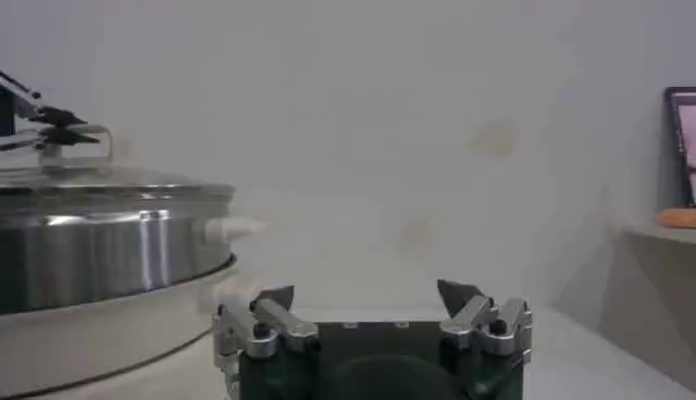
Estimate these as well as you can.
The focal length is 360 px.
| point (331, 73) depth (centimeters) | 63.2 |
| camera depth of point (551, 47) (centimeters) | 63.8 |
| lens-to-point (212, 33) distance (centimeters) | 61.4 |
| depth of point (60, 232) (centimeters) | 23.5 |
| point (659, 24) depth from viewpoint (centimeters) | 63.3 |
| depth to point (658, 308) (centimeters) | 65.9 |
